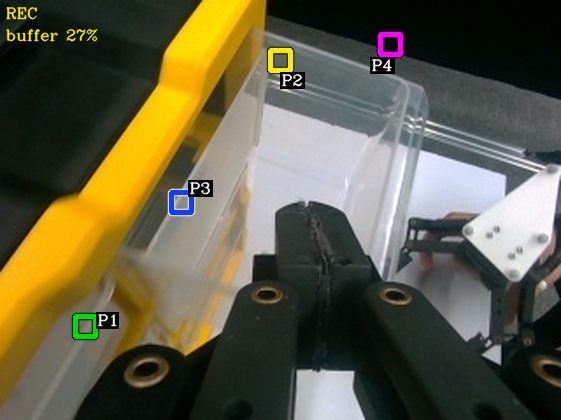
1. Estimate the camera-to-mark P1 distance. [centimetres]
11.3 centimeters.
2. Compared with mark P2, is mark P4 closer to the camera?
Nope.
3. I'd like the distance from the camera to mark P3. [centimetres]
13.4 centimeters.
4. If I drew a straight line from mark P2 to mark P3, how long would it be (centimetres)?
9.1 centimeters.
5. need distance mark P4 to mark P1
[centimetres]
141.1 centimeters.
